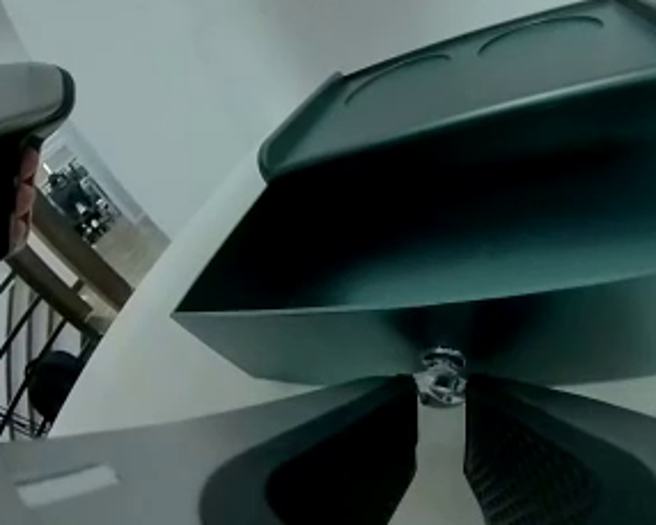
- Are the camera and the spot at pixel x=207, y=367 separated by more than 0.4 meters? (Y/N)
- N
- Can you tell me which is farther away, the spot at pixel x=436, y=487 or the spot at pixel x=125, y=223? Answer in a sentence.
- The spot at pixel x=125, y=223 is further away.
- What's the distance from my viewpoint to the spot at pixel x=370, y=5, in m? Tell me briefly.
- Approximately 0.385 meters.
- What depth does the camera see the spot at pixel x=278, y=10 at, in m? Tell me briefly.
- Depth: 0.442 meters.
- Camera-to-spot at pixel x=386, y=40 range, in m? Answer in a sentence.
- Its depth is about 0.412 meters.
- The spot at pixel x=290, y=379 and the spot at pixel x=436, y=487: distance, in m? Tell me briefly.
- Somewhere around 0.095 meters.
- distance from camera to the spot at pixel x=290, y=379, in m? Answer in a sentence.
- I'd say 0.192 meters.
